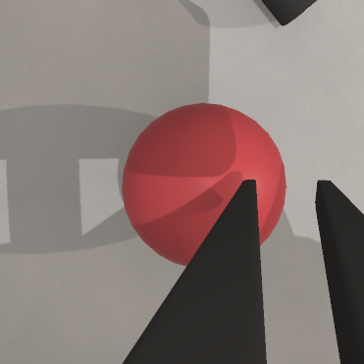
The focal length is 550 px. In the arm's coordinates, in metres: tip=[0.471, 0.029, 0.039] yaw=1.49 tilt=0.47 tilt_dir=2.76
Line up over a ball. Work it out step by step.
Ball: pixel (198, 177)
Going straight down, the gripper lands at: (269, 176)
Offset right in the picture ~ -0.016 m
Offset up in the picture ~ 0.002 m
Picture right, in the arm's axes = (cos(yaw), sin(yaw)) = (cos(1.49), sin(1.49)) = (0.081, 0.997)
Picture up, in the arm's axes = (-sin(yaw), cos(yaw)) = (-0.997, 0.081)
Move = offset right * picture right + offset up * picture up = -0.016 * (0.081, 0.997) + 0.002 * (-0.997, 0.081) = (-0.003, -0.016) m
Target = tip + move = (0.471, 0.029) + (-0.003, -0.016) = (0.468, 0.013) m
Distance to move = sqrt((-0.003)**2 + (-0.016)**2) = 0.016 m
Lined up before moving (within 0.02 m)? 0.016 < 0.02, so yes
